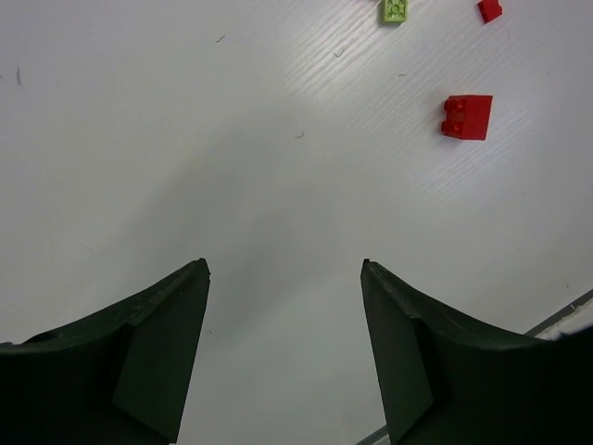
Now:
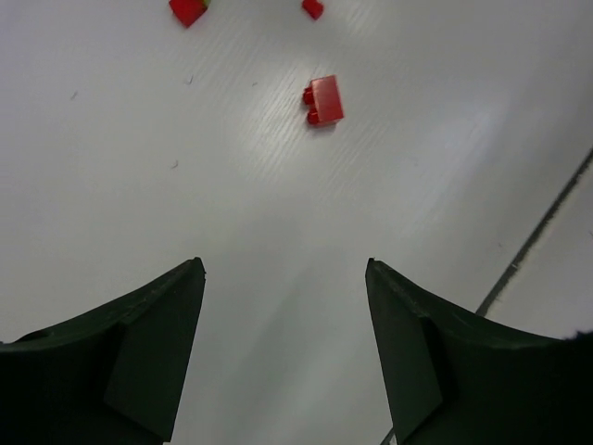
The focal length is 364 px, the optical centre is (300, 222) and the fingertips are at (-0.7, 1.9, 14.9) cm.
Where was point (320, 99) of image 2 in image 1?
[468, 115]
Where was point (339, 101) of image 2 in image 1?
[487, 124]
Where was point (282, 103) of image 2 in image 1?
[414, 94]
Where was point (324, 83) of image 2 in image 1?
[479, 102]
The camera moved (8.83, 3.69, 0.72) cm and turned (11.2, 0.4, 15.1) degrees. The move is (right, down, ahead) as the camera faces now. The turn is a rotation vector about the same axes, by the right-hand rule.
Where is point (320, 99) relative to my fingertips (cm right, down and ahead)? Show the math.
Same point in image 1: (468, 115)
Lens distortion: small
With the camera's turn undone = (468, 115) rotated by (-11.2, -0.4, -15.1) degrees = (434, 151)
Shift in x = 434 - 320 = 114 px
Pixels from centre = 434 - 300 = 134 px
Depth = (focal length * move right - pixels from centre * move ahead) / shift = (364 * 8.83 - 134 * 0.72) / 114 = (3214.12 - 96.48) / 114 = 3117.64 / 114 = 27.3 cm
Right of the camera = (x - centre x) * depth / focal length = (320 - 300) * 27.3 / 364 = 1.5 cm
Down from the camera = (y - centre y) * depth / focal length = (99 - 222) * 27.3 / 364 = -9.2 cm
From the fingertips = (right, down, depth) - fingertips = (1.5, -9.2, 27.3) - (-0.7, 1.9, 14.9) = (2.2, -11.1, 12.4) cm
Would closing now pinch that exact spot? no
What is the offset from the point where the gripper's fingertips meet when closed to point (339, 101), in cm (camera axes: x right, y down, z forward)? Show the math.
Same point in image 1: (487, 124)
Lens distortion: small
With the camera's turn undone = (487, 124) rotated by (-11.2, -0.4, -15.1) degrees = (454, 154)
Shift in x = 454 - 339 = 115 px
Pixels from centre = 454 - 300 = 154 px
Depth = (focal length * move right - pixels from centre * move ahead) / shift = (364 * 8.83 - 154 * 0.72) / 115 = (3214.12 - 110.88) / 115 = 3103.24 / 115 = 27.0 cm
Right of the camera = (x - centre x) * depth / focal length = (339 - 300) * 27.0 / 364 = 2.9 cm
Down from the camera = (y - centre y) * depth / focal length = (101 - 222) * 27.0 / 364 = -9.0 cm
From the fingertips = (right, down, depth) - fingertips = (2.9, -9.0, 27.0) - (-0.7, 1.9, 14.9) = (3.6, -10.9, 12.1) cm
Would closing now pinch that exact spot? no
